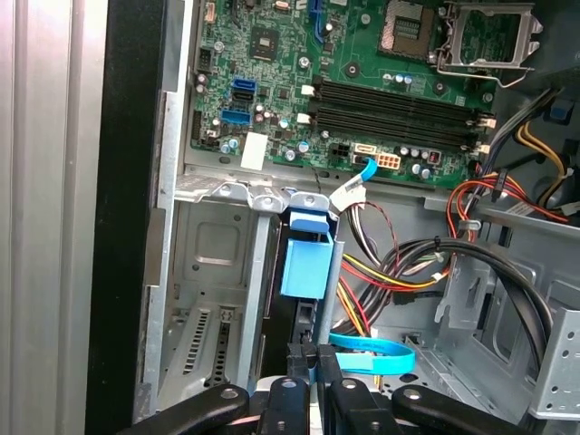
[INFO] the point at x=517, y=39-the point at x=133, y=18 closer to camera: The point at x=133, y=18
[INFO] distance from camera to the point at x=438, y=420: 9.5 centimetres
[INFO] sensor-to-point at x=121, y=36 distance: 12.3 centimetres
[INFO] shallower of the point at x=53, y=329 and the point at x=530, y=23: The point at x=530, y=23
